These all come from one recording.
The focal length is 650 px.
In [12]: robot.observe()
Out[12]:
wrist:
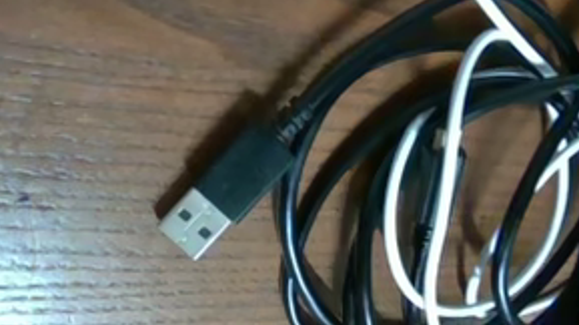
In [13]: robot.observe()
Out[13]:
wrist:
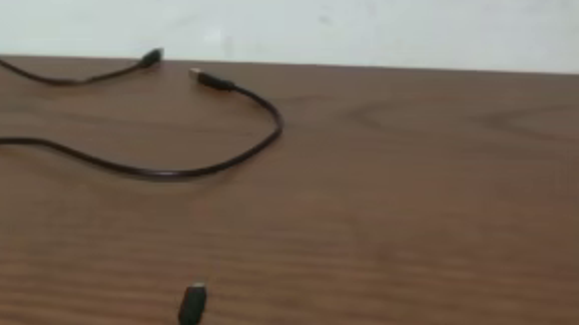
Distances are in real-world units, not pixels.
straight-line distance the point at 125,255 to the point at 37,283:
5.0 cm.
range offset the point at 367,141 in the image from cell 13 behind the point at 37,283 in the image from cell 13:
14.4 cm.
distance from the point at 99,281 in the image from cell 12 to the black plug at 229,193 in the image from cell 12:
3.6 cm.
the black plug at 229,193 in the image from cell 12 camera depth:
14.9 cm.
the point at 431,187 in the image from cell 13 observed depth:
44.5 cm.
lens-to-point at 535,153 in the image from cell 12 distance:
18.5 cm.
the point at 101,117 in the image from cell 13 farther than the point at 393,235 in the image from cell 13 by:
12.1 cm.
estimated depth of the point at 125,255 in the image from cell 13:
37.6 cm.
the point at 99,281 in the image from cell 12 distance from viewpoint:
14.9 cm.
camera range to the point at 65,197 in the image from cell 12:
13.9 cm.
